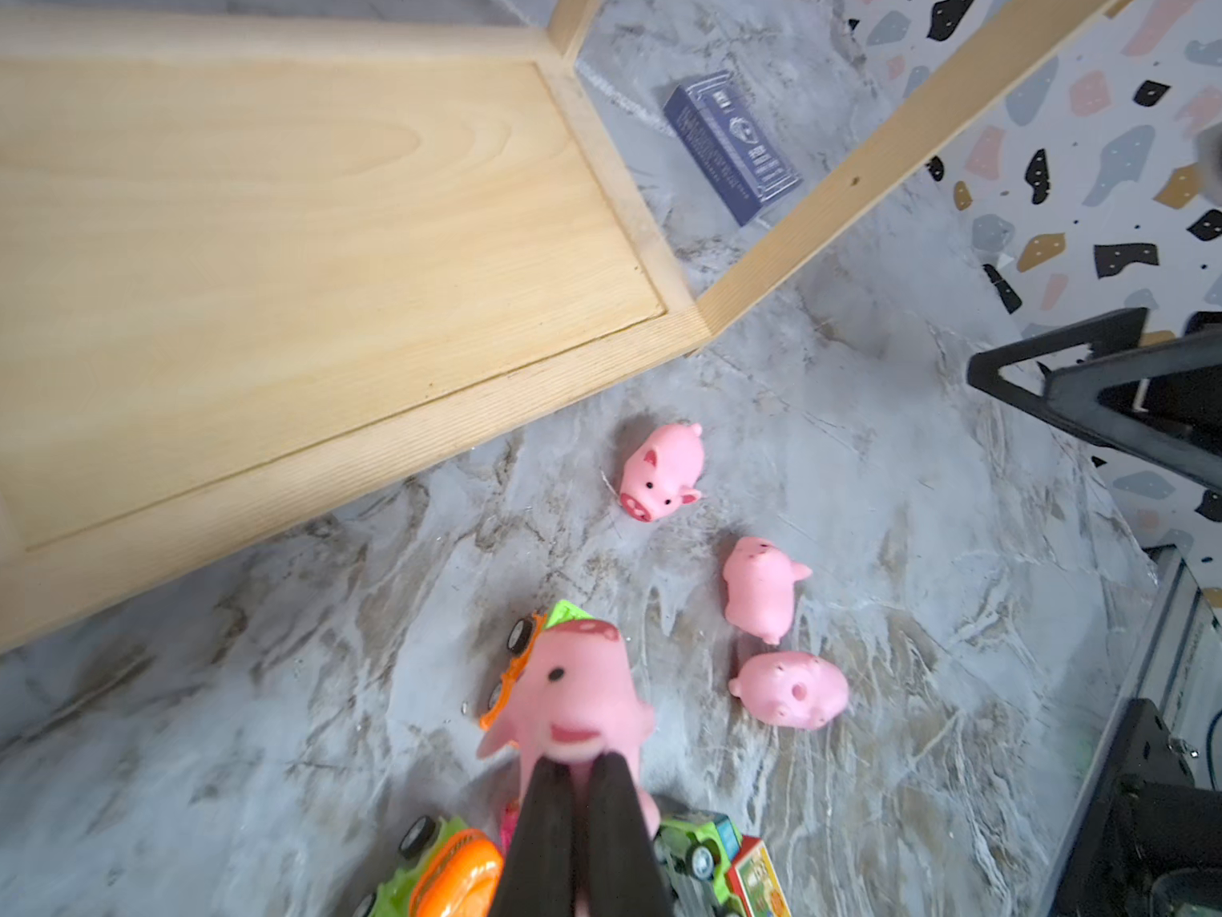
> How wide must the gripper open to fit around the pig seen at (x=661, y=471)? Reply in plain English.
Measured across, the pig seen at (x=661, y=471) comes to 1.4 inches.
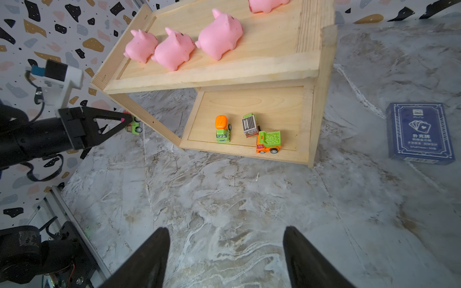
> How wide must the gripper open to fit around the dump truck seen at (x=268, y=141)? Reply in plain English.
Measured across, the dump truck seen at (x=268, y=141) comes to 1.6 inches.
